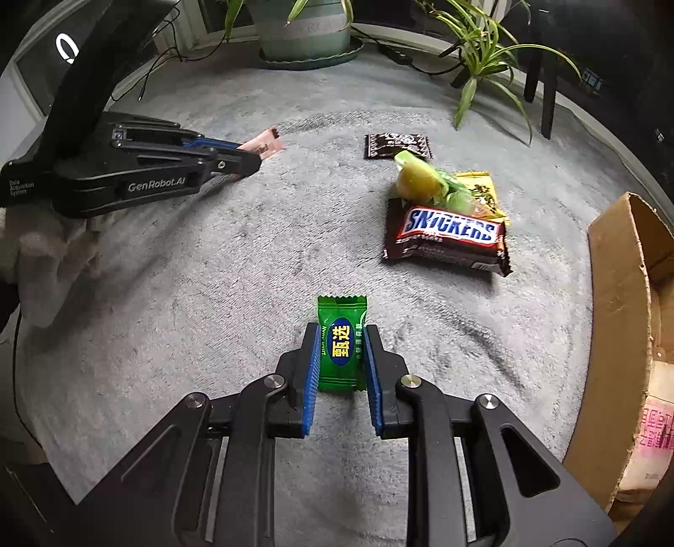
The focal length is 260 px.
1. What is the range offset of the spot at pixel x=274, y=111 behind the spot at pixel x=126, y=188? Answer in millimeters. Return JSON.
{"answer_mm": 139}
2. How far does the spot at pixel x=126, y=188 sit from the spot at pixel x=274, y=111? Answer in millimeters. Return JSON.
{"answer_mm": 185}
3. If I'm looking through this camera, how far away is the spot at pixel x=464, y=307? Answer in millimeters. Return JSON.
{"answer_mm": 132}
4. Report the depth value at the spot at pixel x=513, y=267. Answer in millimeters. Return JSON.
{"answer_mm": 141}
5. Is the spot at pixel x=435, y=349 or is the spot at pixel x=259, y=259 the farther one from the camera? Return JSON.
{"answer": "spot at pixel x=259, y=259"}
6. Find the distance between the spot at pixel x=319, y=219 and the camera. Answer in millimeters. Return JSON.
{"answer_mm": 161}
